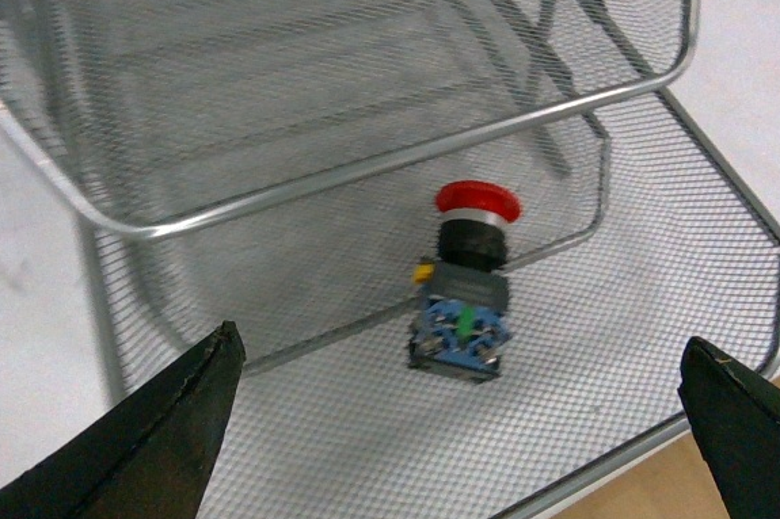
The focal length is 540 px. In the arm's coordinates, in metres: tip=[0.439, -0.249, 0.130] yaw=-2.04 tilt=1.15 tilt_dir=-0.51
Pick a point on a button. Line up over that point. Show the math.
Button: at (465, 293)
Spot straight below the gripper: (374, 497)
Gap right in the image ≈ 0.027 m
Gap up in the image ≈ 0.058 m
Image right, in the arm's axes = (cos(yaw), sin(yaw)) = (cos(-2.04), sin(-2.04)) = (-0.452, -0.892)
Image up, in the arm's axes = (-sin(yaw), cos(yaw)) = (0.892, -0.452)
Move = gap right * image right + gap up * image up = 0.027 * (-0.452, -0.892) + 0.058 * (0.892, -0.452) = (0.040, -0.050) m
Goal = tip + move = (0.439, -0.249) + (0.040, -0.050) = (0.479, -0.299) m
Distance to move = sqrt(0.040^2 + (-0.050)^2) = 0.064 m
Lined up before moving (within 0.02 m)? 0.064 >= 0.02, so no
